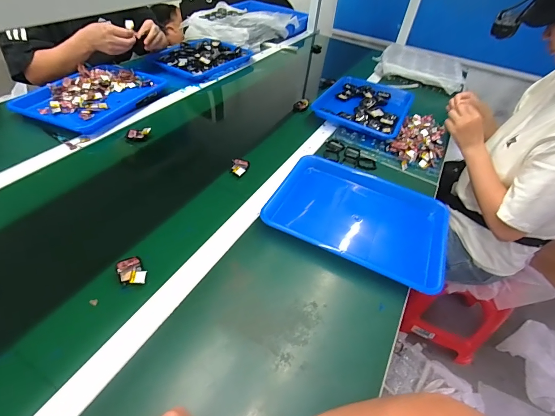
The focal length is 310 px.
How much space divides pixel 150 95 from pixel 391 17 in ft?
4.040

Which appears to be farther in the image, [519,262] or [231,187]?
[519,262]

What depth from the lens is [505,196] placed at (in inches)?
26.95

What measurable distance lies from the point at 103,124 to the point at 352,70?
1062mm

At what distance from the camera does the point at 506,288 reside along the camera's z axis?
35.60 inches

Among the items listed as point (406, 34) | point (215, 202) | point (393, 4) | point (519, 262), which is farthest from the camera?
point (393, 4)

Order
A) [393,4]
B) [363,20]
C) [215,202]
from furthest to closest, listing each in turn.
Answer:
[363,20], [393,4], [215,202]

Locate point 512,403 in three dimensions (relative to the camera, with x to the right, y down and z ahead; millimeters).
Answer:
(782, 651, 1023)

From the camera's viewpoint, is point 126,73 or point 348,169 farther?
point 126,73

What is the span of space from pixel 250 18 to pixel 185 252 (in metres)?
1.034

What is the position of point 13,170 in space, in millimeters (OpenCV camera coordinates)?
(-535, -76, 623)

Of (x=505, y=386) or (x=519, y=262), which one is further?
(x=505, y=386)

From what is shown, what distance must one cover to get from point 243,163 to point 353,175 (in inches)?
10.04

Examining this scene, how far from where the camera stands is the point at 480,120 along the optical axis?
2.361ft

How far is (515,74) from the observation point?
1572 millimetres

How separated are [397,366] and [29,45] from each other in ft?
4.624

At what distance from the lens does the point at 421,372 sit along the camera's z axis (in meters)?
0.896

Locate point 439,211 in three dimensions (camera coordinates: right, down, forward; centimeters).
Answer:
(33.0, 0.7, 62.7)

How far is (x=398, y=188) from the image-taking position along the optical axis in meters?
0.668

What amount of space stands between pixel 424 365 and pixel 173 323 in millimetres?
802

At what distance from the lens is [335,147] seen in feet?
2.555

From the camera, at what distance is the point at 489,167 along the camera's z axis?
734 mm

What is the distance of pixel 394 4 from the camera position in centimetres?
142.2
